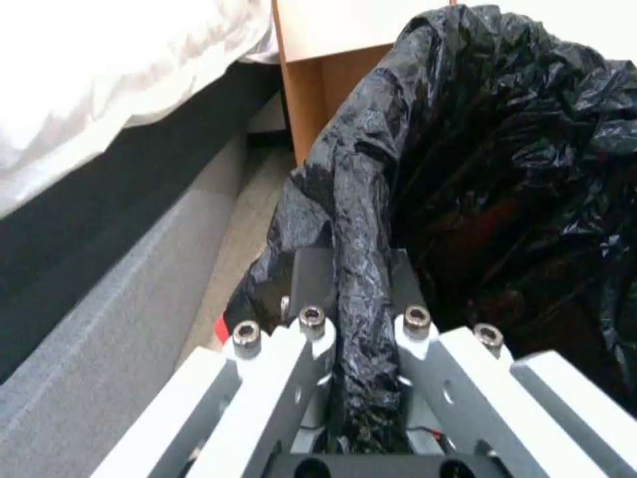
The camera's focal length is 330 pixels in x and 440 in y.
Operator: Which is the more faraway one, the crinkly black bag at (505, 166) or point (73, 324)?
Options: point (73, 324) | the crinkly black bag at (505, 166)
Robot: point (73, 324)
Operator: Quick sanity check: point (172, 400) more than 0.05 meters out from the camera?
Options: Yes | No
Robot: Yes
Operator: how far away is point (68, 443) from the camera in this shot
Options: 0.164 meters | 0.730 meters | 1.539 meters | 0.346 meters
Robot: 0.346 meters
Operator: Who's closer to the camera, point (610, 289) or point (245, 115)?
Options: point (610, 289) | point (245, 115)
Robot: point (610, 289)
